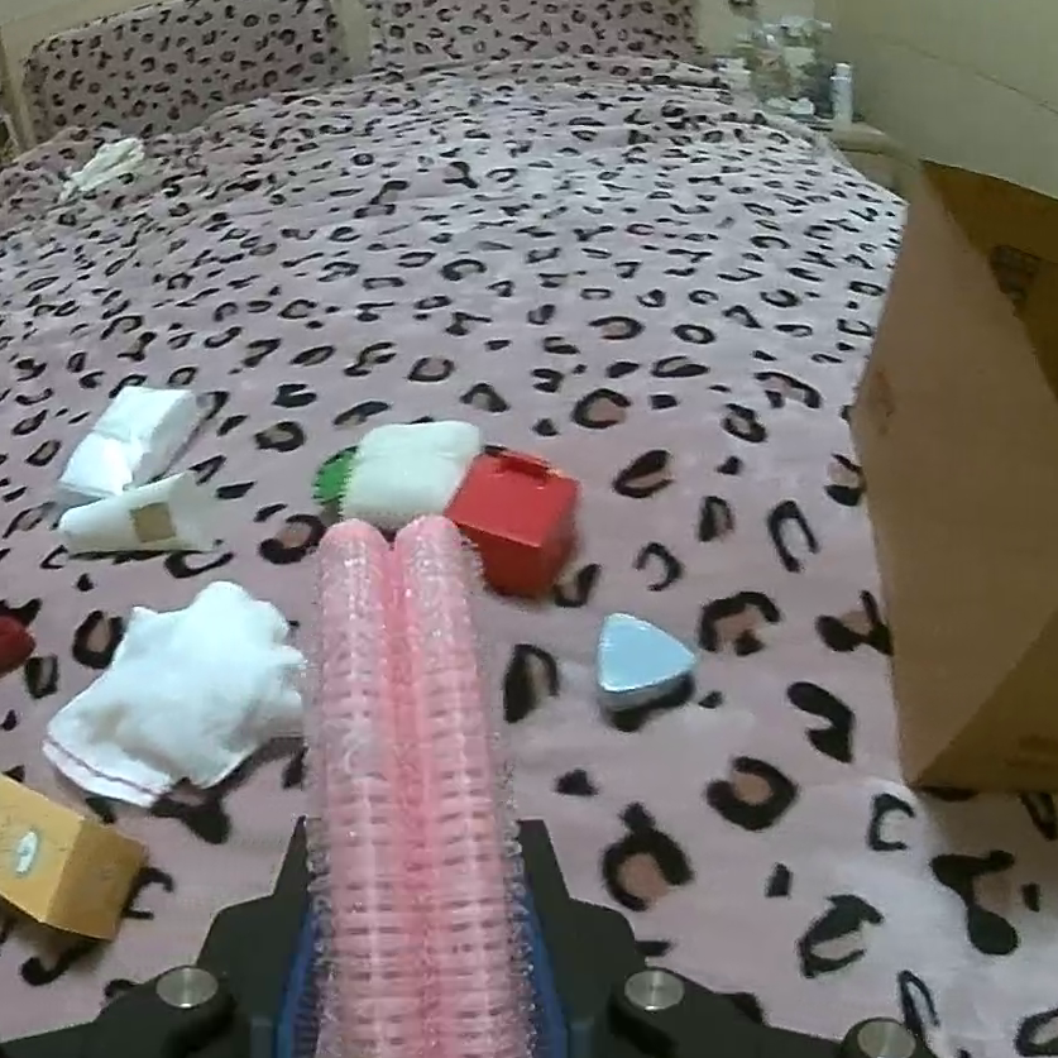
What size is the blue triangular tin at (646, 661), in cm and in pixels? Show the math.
Real span ≈ 3.7 cm
Endpoints: (646, 622), (646, 707)
Apparent span = 707 - 622 = 85 px
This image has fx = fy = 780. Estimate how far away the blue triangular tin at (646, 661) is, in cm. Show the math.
Depth = focal length · real span / apparent span = 780 · 3.7 / 85 = 34.0 cm
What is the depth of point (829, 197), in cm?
67.3
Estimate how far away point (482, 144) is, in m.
0.899
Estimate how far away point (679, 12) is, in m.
1.272
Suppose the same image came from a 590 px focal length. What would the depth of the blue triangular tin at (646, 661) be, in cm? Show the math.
Depth = focal length · real span / apparent span = 590 · 3.7 / 85 = 25.7 cm
